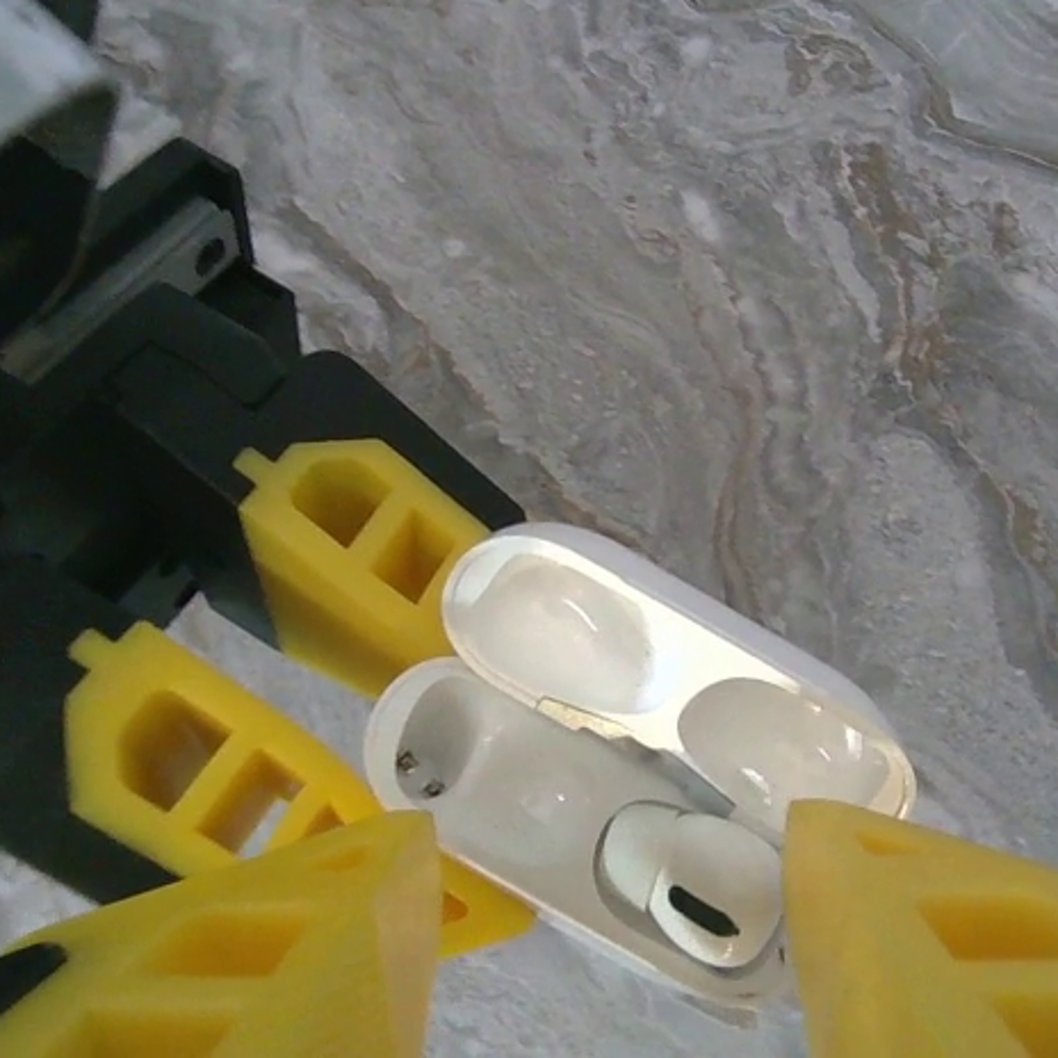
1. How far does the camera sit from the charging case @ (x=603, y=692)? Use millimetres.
Maybe 104 millimetres.
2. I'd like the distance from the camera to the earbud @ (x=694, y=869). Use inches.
3.8 inches.
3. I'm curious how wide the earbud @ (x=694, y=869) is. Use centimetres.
About 1.3 centimetres across.
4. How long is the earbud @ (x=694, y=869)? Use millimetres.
It's 20 millimetres long.
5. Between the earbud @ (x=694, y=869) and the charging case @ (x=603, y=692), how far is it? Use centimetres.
Straight line: 2.2 centimetres.
